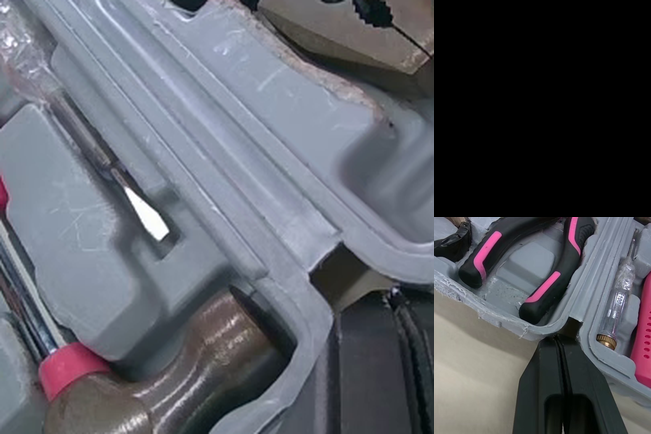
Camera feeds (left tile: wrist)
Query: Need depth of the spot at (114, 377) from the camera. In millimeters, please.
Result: 119 millimeters
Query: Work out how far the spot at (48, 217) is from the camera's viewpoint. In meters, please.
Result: 0.137 meters
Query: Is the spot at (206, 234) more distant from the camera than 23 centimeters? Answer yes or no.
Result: no
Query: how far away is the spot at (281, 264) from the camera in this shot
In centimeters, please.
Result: 10.3 centimeters
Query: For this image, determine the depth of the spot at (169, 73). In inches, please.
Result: 5.3 inches
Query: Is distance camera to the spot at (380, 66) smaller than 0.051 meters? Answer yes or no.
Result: no
